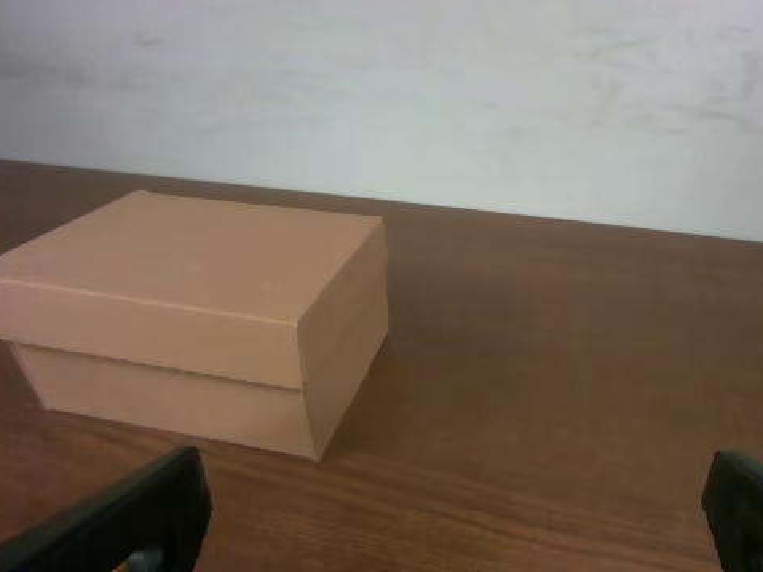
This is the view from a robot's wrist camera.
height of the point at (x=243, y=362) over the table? It's 7.5 cm up.
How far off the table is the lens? It's 25.2 cm up.
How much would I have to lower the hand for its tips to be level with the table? I'd estimate 17.3 cm.
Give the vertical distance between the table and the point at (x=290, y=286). Its height is 10.3 cm.
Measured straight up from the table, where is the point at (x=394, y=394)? Its height is 0.0 cm.
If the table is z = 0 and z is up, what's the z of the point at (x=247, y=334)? Its height is 9.4 cm.
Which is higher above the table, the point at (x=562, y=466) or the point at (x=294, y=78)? The point at (x=294, y=78) is higher.
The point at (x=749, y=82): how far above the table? Its height is 16.6 cm.
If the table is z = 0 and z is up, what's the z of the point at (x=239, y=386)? It's 5.4 cm up.
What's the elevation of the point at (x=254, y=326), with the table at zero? Its height is 9.9 cm.
